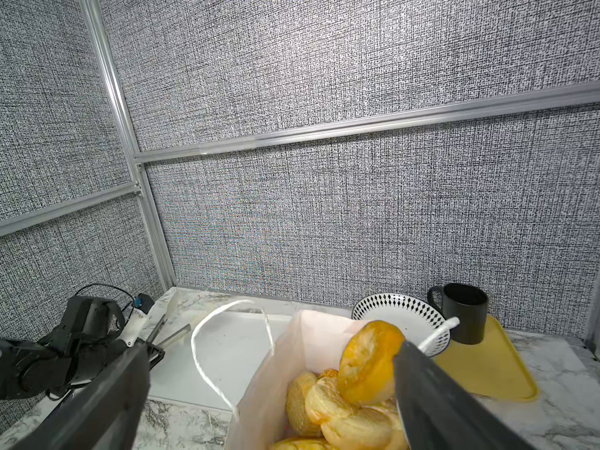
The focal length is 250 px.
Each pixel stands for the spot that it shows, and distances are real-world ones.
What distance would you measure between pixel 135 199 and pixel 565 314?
124.7cm

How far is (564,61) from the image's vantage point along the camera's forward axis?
0.498 meters

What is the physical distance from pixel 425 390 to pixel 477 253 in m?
0.695

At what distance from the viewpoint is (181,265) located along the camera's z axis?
96.9cm

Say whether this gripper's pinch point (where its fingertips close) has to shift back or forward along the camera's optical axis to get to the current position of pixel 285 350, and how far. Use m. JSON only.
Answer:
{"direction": "forward", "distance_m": 0.229}

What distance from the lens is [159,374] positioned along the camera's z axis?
1.977ft

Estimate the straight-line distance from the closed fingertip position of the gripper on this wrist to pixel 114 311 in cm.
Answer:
45.2

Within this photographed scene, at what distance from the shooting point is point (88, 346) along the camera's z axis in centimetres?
36.9

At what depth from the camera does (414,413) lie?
91 millimetres

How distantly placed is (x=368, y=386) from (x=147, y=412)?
531 millimetres

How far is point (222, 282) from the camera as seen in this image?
934 millimetres

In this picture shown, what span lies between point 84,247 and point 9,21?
1.828 ft

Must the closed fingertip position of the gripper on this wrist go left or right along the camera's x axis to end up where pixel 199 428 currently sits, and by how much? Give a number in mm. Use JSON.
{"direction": "left", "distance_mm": 190}

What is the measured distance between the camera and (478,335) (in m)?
0.623

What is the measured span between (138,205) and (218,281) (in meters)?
0.398

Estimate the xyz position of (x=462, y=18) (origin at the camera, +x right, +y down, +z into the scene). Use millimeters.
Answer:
(302, -364, 507)

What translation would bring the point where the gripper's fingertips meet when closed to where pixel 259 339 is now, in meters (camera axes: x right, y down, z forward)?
(-0.104, 0.244, 0.591)

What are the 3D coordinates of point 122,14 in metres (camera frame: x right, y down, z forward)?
(-0.534, -0.592, 0.680)

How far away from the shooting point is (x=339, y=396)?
28.5 centimetres

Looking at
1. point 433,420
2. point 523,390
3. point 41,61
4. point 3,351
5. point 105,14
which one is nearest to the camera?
point 433,420

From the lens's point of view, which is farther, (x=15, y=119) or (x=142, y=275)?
(x=142, y=275)

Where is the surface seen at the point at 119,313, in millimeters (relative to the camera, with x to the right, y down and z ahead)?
(-321, 147, 412)

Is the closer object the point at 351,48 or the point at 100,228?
the point at 351,48

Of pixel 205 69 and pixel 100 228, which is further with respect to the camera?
pixel 100 228

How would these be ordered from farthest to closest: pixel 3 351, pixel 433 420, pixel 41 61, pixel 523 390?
pixel 41 61 → pixel 523 390 → pixel 3 351 → pixel 433 420

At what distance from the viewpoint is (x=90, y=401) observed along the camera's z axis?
0.064 metres

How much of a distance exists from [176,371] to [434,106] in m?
0.821
